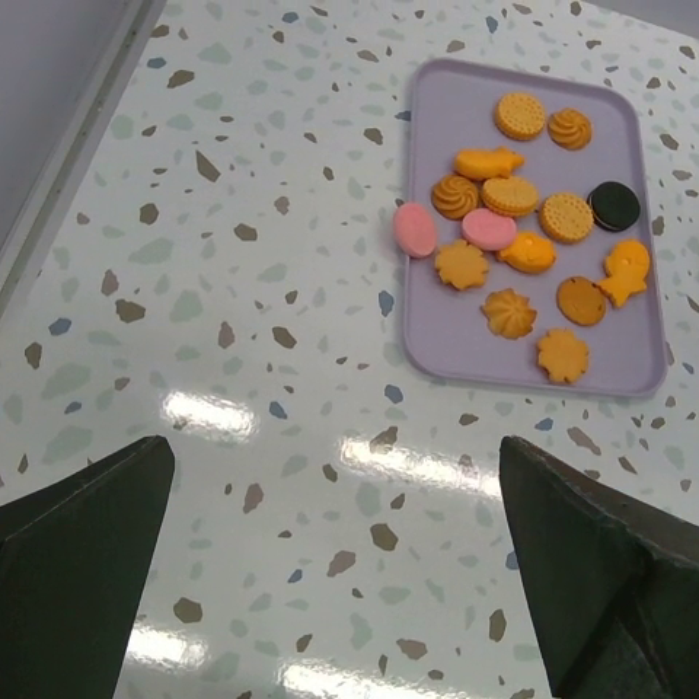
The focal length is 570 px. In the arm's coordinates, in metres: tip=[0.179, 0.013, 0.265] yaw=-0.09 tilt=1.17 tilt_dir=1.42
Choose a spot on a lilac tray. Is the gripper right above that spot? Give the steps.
Lilac tray: pixel (450, 342)
Where the gripper would land: (295, 507)
Offset right in the picture ≈ 0.116 m
Offset up in the picture ≈ 0.125 m
Picture right, in the arm's axes = (cos(yaw), sin(yaw)) = (cos(-0.09), sin(-0.09)) = (0.996, -0.090)
Picture up, in the arm's axes = (-sin(yaw), cos(yaw)) = (0.090, 0.996)
Move = offset right × picture right + offset up × picture up = 0.116 × (0.996, -0.090) + 0.125 × (0.090, 0.996) = (0.127, 0.114) m
Goal = tip + move = (0.179, 0.013) + (0.127, 0.114) = (0.306, 0.127) m
Length of the move = √(0.127² + 0.114²) = 0.171 m
Lined up (within 0.02 m)? 0.171 ≥ 0.02, so no
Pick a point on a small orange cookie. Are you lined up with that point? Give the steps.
Small orange cookie: pixel (460, 261)
Where the gripper would land: (295, 507)
Offset right in the picture ≈ 0.124 m
Offset up in the picture ≈ 0.189 m
Picture right, in the arm's axes = (cos(yaw), sin(yaw)) = (cos(-0.09), sin(-0.09)) = (0.996, -0.090)
Picture up, in the arm's axes = (-sin(yaw), cos(yaw)) = (0.090, 0.996)
Move = offset right × picture right + offset up × picture up = 0.124 × (0.996, -0.090) + 0.189 × (0.090, 0.996) = (0.141, 0.177) m
Goal = tip + move = (0.179, 0.013) + (0.141, 0.177) = (0.320, 0.190) m
Length of the move = √(0.141² + 0.177²) = 0.226 m
Lined up (within 0.02 m)? 0.226 ≥ 0.02, so no
